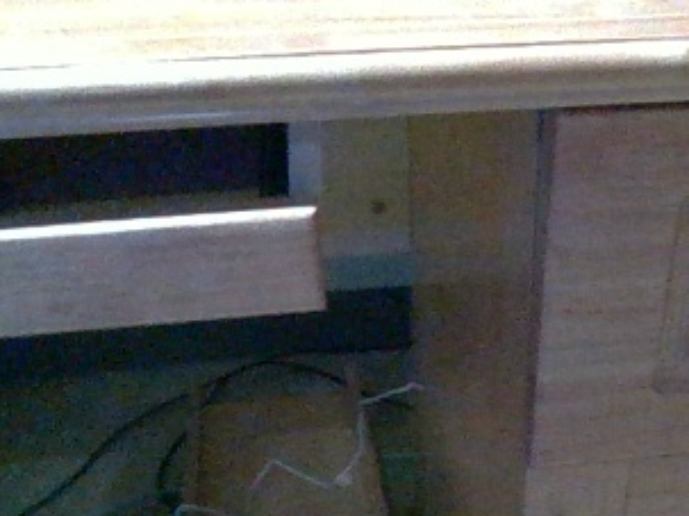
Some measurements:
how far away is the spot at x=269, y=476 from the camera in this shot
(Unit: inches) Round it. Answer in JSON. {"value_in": 43}
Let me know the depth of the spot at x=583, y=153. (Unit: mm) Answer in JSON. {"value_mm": 396}
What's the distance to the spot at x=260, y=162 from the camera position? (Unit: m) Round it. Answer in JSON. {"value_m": 0.40}
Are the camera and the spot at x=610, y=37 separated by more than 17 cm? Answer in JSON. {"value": true}
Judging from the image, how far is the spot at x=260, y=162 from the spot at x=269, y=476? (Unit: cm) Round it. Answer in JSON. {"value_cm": 75}
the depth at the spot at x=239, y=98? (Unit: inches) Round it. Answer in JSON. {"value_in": 15}
